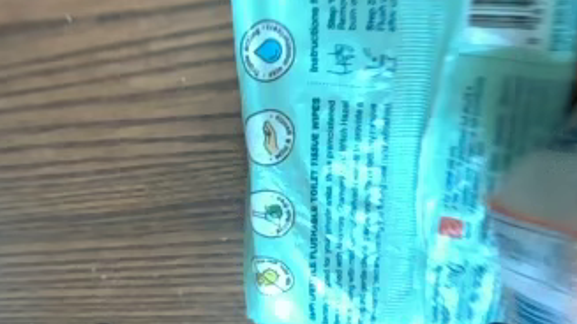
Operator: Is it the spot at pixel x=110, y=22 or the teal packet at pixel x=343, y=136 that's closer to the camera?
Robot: The teal packet at pixel x=343, y=136
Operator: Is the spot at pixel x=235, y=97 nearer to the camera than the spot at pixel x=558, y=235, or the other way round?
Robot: The spot at pixel x=558, y=235
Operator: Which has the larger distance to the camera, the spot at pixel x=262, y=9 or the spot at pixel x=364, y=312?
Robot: The spot at pixel x=364, y=312
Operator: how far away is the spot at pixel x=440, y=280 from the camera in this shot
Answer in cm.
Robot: 13.6 cm
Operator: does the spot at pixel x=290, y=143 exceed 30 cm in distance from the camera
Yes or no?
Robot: No
